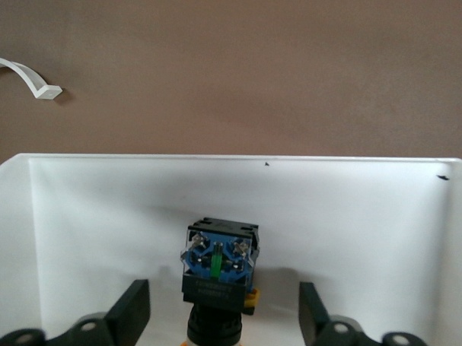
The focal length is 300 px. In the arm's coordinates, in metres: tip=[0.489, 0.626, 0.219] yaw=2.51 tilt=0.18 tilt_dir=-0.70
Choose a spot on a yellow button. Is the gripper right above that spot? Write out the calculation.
Yellow button: pixel (217, 293)
Going straight down, the gripper lands at: (226, 290)
Offset right in the image ≈ 0.004 m
Offset up in the image ≈ 0.014 m
Image right, in the arm's axes = (cos(yaw), sin(yaw)) = (cos(2.51), sin(2.51)) = (-0.807, 0.590)
Image up, in the arm's axes = (-sin(yaw), cos(yaw)) = (-0.590, -0.807)
Move = offset right · image right + offset up · image up = 0.004 · (-0.807, 0.590) + 0.014 · (-0.590, -0.807) = (-0.011, -0.009) m
New position = tip + move = (0.489, 0.626) + (-0.011, -0.009) = (0.478, 0.617) m
Distance to move = √((-0.011)² + (-0.009)²) = 0.014 m
Lined up (within 0.02 m)? 0.014 < 0.02, so yes
